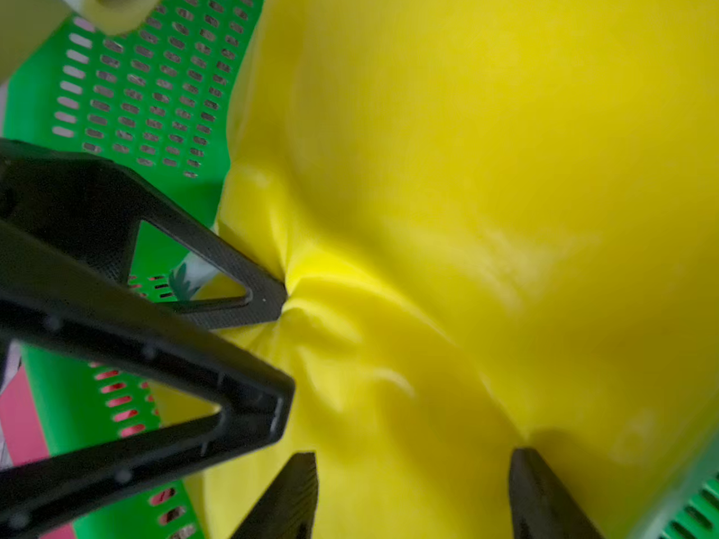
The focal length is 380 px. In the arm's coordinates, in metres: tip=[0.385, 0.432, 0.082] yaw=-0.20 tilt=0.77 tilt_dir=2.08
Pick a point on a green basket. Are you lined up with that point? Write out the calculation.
Green basket: pixel (127, 98)
Spot straight below the gripper: (452, 442)
Offset right in the picture ≈ -0.174 m
Offset up in the picture ≈ 0.138 m
Picture right, in the arm's axes = (cos(yaw), sin(yaw)) = (cos(-0.20), sin(-0.20)) = (0.980, -0.199)
Picture up, in the arm's axes = (-sin(yaw), cos(yaw)) = (0.199, 0.980)
Move = offset right × picture right + offset up × picture up = -0.174 × (0.980, -0.199) + 0.138 × (0.199, 0.980) = (-0.143, 0.170) m
Goal = tip + move = (0.385, 0.432) + (-0.143, 0.170) = (0.242, 0.602) m
Distance to move = √((-0.143)² + 0.170²) = 0.222 m
Lined up (within 0.02 m)? 0.222 ≥ 0.02, so no
